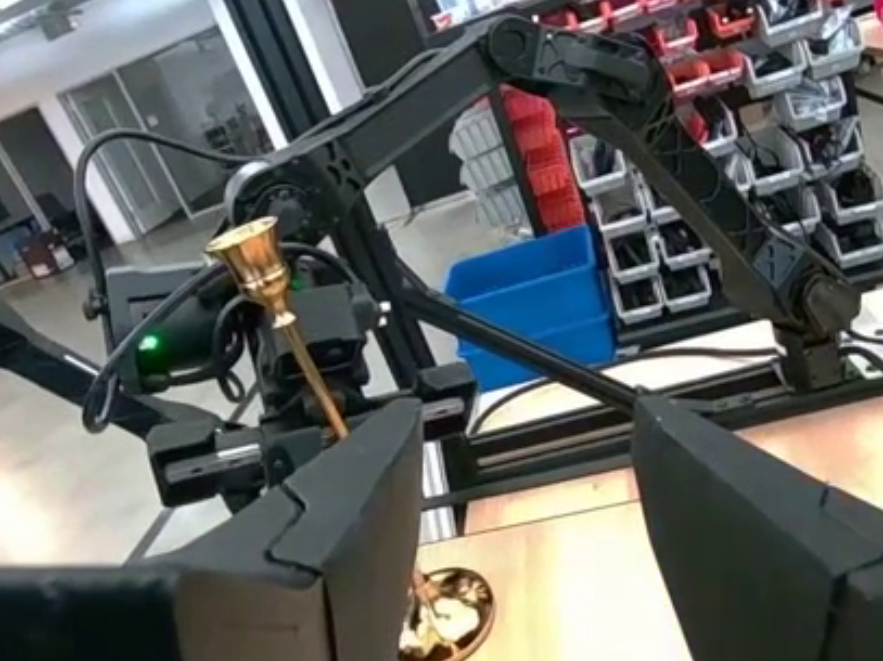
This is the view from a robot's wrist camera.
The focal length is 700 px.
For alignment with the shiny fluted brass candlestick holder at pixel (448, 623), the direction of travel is left.
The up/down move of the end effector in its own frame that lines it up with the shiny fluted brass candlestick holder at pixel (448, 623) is 23 cm down.
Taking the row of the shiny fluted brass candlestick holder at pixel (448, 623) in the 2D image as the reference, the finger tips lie above it.
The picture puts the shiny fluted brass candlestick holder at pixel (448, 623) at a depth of 37 cm.
